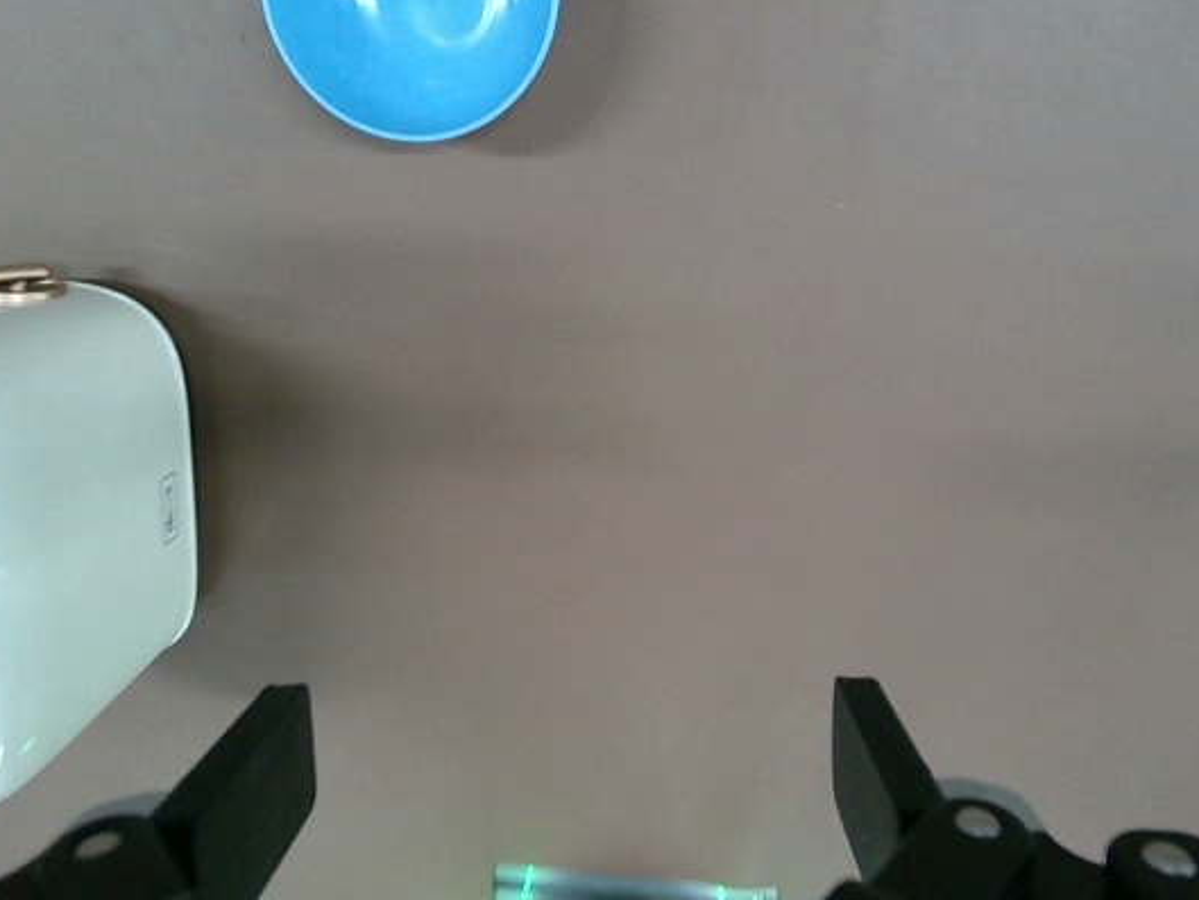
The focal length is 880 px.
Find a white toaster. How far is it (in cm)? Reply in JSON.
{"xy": [48, 531], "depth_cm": 39.4}
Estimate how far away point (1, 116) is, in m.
0.466
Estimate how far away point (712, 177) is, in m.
0.456
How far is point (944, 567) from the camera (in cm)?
51.3
